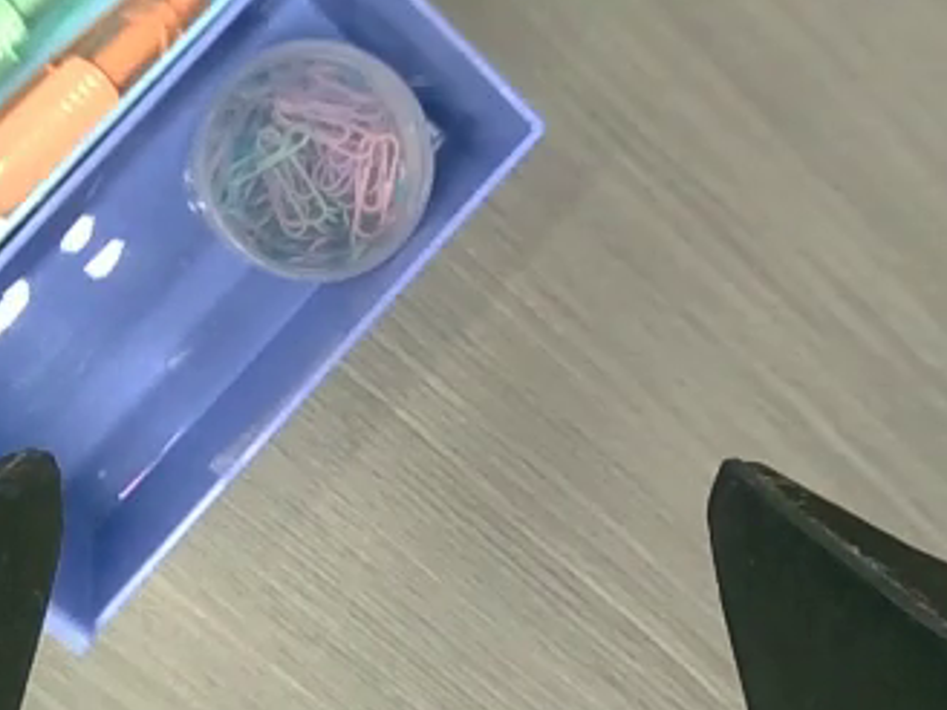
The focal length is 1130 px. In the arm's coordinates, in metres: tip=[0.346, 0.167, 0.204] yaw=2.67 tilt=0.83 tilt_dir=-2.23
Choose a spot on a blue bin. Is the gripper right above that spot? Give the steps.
Blue bin: at (116, 342)
Going straight down, the gripper lands at: (275, 373)
Gap right in the image ≈ -0.041 m
Gap up in the image ≈ 0.005 m
Image right, in the arm's axes = (cos(yaw), sin(yaw)) = (cos(2.67), sin(2.67)) = (-0.891, 0.454)
Image up, in the arm's axes = (-sin(yaw), cos(yaw)) = (-0.454, -0.891)
Move = gap right · image right + gap up · image up = -0.041 · (-0.891, 0.454) + 0.005 · (-0.454, -0.891) = (0.034, -0.023) m
New position = tip + move = (0.346, 0.167) + (0.034, -0.023) = (0.380, 0.144) m
Length of the move = √(0.034² + (-0.023)²) = 0.041 m
Lined up (within 0.02 m)? 0.041 ≥ 0.02, so no
